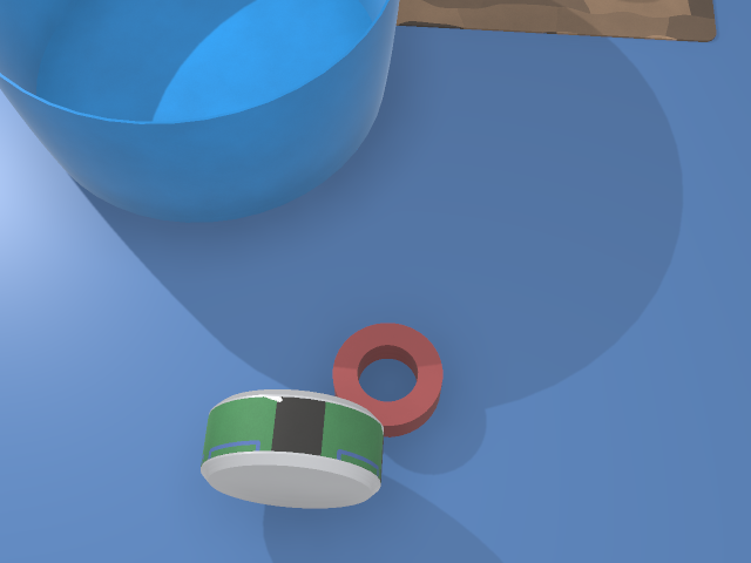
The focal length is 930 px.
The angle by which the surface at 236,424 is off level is 32°.
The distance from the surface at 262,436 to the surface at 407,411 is 98 mm.
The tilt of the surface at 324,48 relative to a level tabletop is 0°.
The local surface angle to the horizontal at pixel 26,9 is 83°.
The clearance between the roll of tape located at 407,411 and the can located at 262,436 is 8 mm.
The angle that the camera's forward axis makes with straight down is 27°.
